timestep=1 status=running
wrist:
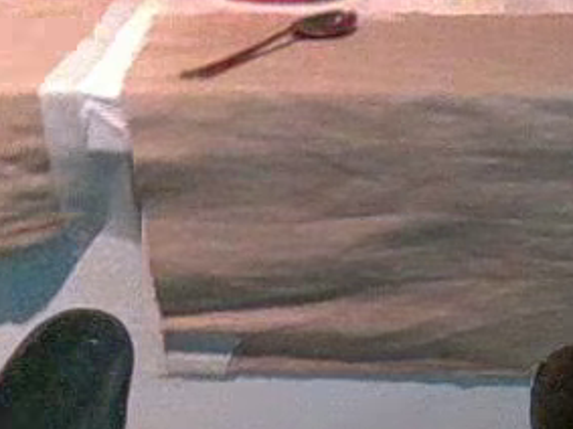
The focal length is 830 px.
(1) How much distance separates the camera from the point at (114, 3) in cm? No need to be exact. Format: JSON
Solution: {"value_cm": 70}
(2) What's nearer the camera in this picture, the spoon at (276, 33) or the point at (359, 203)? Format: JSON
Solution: {"value": "point at (359, 203)"}
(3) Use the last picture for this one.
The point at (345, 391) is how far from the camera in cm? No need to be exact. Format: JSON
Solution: {"value_cm": 54}
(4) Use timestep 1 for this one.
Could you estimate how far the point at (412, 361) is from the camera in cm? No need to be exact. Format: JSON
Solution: {"value_cm": 52}
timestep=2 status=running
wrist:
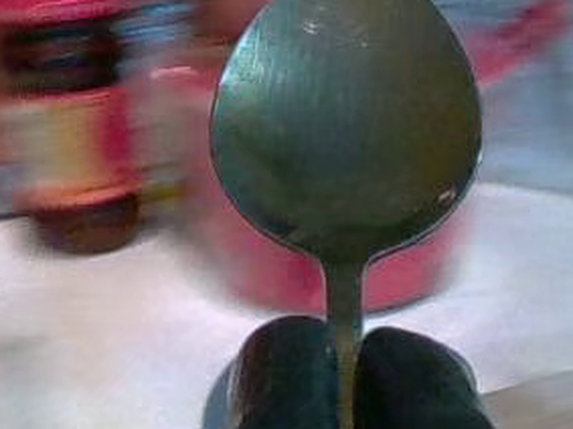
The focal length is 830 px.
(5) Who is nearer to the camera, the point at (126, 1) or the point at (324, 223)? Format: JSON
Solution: {"value": "point at (324, 223)"}
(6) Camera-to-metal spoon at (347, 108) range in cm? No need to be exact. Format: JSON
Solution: {"value_cm": 13}
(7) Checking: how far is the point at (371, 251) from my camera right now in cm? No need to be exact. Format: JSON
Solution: {"value_cm": 12}
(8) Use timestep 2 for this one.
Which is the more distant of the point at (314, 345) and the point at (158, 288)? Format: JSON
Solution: {"value": "point at (158, 288)"}
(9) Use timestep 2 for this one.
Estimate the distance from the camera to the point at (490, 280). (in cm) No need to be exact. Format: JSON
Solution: {"value_cm": 32}
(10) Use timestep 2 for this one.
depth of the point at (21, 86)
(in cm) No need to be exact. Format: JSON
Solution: {"value_cm": 32}
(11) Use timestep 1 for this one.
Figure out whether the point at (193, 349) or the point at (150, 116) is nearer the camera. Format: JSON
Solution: {"value": "point at (150, 116)"}
